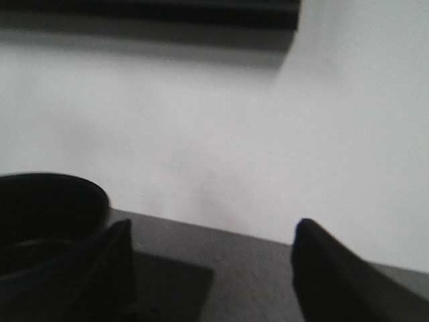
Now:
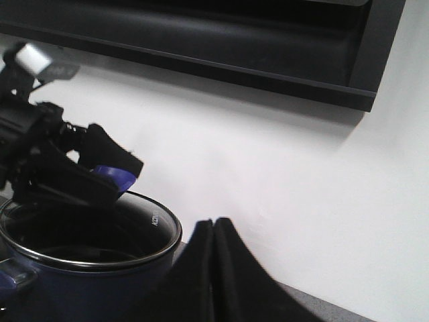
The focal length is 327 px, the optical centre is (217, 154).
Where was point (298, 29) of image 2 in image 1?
out of view
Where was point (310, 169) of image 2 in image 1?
[250, 109]
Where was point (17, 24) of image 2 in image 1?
out of view
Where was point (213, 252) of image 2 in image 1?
on the gripper
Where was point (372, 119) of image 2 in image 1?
[303, 40]
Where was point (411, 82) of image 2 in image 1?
out of view
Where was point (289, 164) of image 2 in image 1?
[226, 108]
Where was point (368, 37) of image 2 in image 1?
out of view
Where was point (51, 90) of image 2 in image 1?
out of view
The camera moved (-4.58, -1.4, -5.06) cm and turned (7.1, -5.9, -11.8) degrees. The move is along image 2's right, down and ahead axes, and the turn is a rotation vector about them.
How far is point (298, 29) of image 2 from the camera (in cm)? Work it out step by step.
Match in image 1: out of view, so can't triangulate
Depth by eye: about 47.1 cm
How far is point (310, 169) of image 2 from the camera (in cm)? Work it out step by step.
Match in image 1: (250, 109)
Lens distortion: small
With the camera's turn undone = (250, 109) rotated by (-7.1, 5.9, 11.8) degrees = (288, 160)
Disparity in x = 288 - 310 = -22 px
Pixels from centre = 288 - 217 = 71 px
Depth = (focal length * move right - pixels from centre * move ahead) / disparity = (327 * (-4.58) - 71 * (-5.06)) / (-22) = (-1497.66 - (-359.26)) / (-22) = -1138.4 / (-22) = 51.7 cm
